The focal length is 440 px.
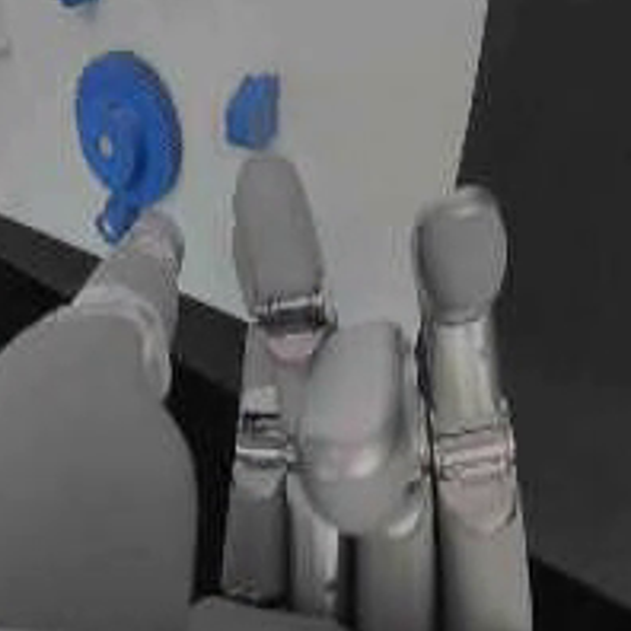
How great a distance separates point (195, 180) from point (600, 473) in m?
0.218

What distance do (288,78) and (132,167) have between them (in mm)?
73

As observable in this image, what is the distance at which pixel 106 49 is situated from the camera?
0.169 metres

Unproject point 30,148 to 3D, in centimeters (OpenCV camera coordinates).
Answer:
(-17.5, -8.9, 22.7)

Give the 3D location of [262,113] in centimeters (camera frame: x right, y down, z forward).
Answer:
(-1.6, -5.5, 14.1)

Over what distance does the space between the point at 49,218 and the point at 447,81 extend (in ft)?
0.846

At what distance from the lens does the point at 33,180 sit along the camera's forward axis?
242 mm

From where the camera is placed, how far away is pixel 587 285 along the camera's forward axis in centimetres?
14.5

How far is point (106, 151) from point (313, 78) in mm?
99

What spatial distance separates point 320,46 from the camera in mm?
139

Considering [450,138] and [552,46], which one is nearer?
[552,46]

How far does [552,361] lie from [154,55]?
7.51 inches

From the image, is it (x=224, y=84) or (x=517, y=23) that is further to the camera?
(x=224, y=84)

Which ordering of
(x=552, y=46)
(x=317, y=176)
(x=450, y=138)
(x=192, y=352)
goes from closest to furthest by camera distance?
(x=552, y=46), (x=450, y=138), (x=317, y=176), (x=192, y=352)

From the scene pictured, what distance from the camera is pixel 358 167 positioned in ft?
0.518

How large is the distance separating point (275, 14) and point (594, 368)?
0.522 ft

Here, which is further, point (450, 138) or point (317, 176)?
point (317, 176)

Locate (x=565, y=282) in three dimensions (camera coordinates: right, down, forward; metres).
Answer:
(0.092, -0.011, 0.149)

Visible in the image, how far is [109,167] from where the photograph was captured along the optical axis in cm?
17.7

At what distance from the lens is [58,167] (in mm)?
225

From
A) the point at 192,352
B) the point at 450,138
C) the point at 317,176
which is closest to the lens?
the point at 450,138

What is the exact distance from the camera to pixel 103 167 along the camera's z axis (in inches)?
7.05

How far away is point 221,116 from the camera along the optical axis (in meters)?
0.168
